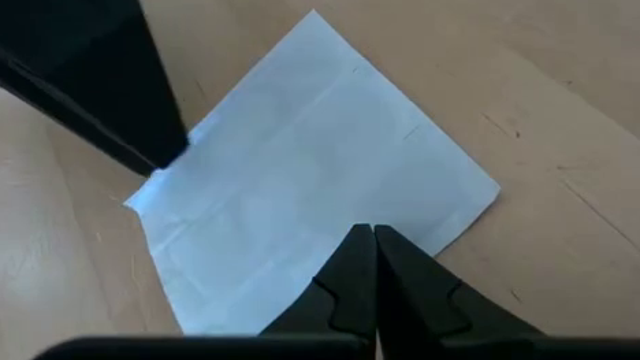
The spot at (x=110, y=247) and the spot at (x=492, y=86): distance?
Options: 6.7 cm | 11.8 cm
11.8 cm
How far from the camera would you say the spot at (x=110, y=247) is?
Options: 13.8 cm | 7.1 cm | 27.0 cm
13.8 cm
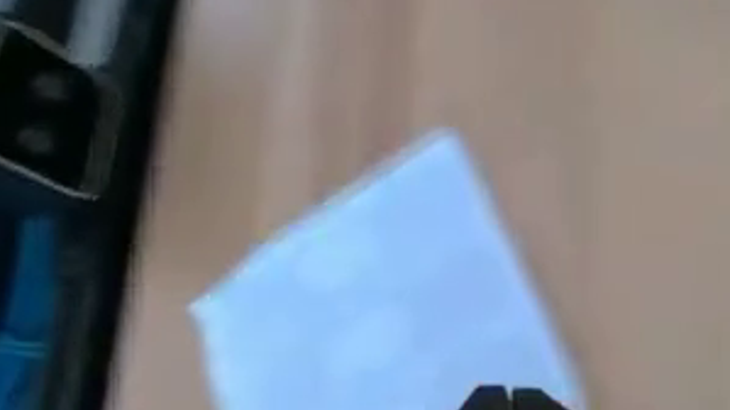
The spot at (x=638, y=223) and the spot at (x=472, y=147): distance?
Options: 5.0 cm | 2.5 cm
5.0 cm
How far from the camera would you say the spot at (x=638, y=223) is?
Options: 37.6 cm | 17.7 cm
17.7 cm
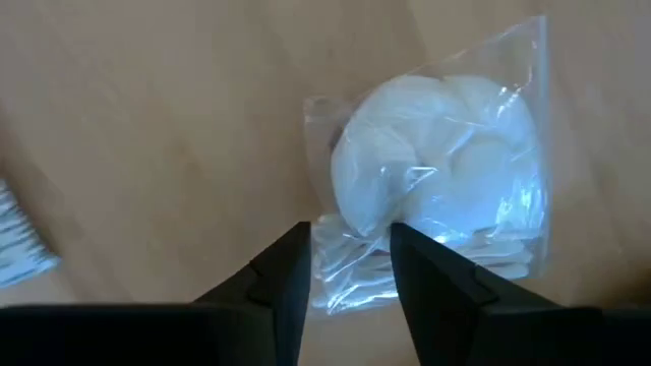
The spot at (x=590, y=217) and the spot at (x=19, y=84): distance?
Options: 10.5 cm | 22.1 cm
22.1 cm
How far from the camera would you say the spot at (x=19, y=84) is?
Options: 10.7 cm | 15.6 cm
10.7 cm
